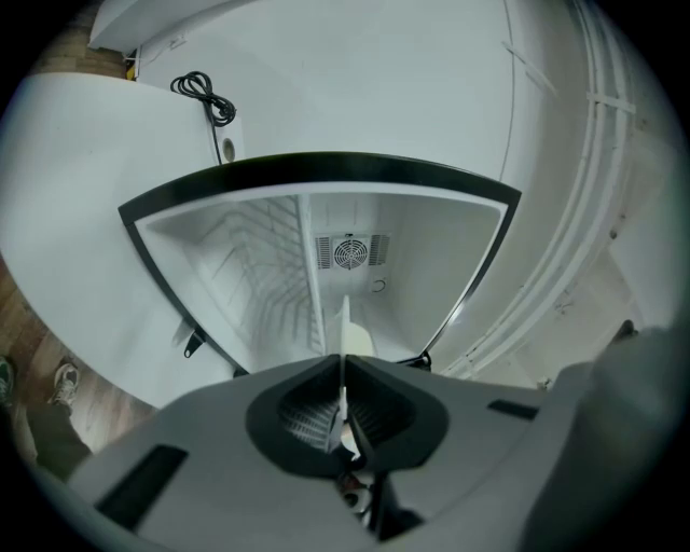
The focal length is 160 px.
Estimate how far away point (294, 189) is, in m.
0.109
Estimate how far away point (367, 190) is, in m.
0.117
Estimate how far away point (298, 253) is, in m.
0.373
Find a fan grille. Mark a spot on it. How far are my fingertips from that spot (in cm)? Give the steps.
Where the fingertips would meet: pixel (354, 348), depth ≈ 11.0 cm
Fan grille: pixel (350, 253), depth ≈ 38.1 cm
Ahead = object depth - fingertip depth = 38.1 - 11.0 = 27.1 cm
Right of the fingertips ≈ 1.0 cm
Down from the fingertips ≈ -10.1 cm
Total distance = √(ahead² + right² + down²) = √(27.1² + 1.0² + (-10.1)²) = 28.9 cm
